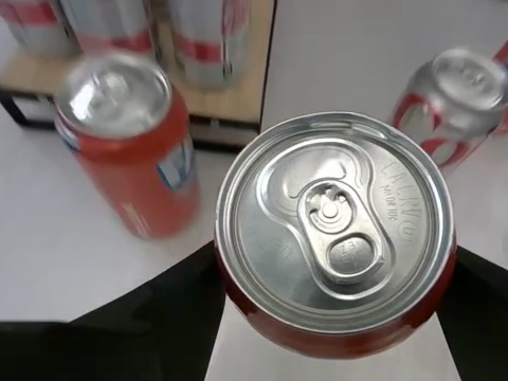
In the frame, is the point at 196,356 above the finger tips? no
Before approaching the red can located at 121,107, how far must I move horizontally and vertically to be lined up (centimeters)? 8.9 centimetres left, 3.9 centimetres up
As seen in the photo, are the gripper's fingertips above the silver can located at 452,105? no
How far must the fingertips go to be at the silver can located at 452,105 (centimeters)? roughly 15.0 centimetres
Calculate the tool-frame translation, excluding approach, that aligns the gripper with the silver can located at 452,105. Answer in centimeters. 8.9 centimetres right, 3.6 centimetres up
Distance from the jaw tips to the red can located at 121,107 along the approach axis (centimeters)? roughly 6.8 centimetres
